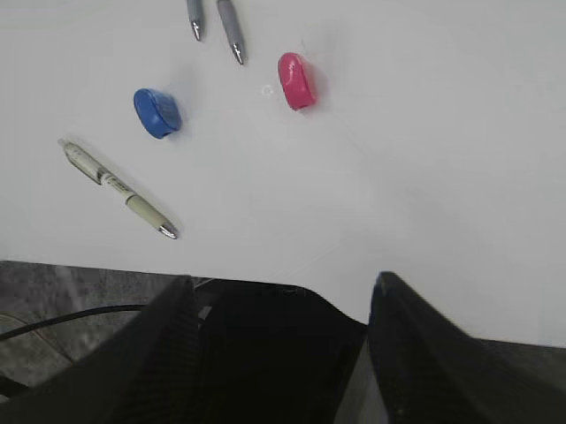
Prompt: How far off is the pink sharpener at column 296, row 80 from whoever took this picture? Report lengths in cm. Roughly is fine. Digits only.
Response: 31

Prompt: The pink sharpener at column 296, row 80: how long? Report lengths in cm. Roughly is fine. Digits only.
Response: 4

